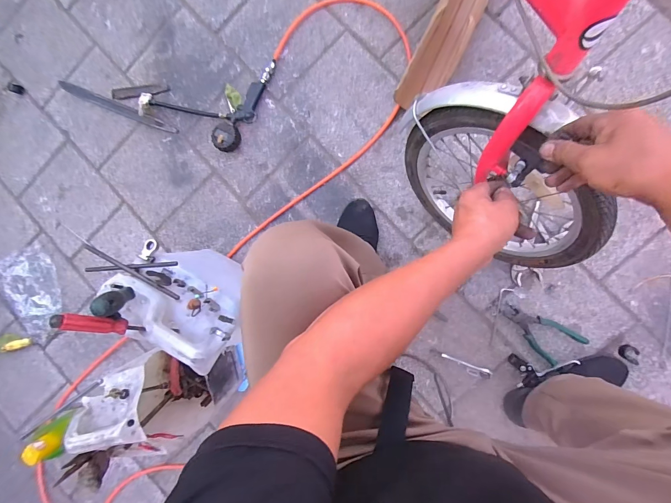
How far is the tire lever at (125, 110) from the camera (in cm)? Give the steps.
Edge pixels: (58, 84), (178, 132)
True size ≈ 36.1 cm
Size in pixels = √((178 − 58)² + (132 − 84)²) = 129 px
Focal length ≈ 320 px
Depth = focal length × true size ÷ size in pixels = 320 × 36.1 ÷ 129 = 89.6 cm
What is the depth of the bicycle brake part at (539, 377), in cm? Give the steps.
Edge pixels: (507, 357), (580, 364)
True size ≈ 17.8 cm
Size in pixels = √((580 − 507)² + (364 − 357)²) = 73 px
Depth = focal length × true size ÷ size in pixels = 320 × 17.8 ÷ 73 = 78.0 cm
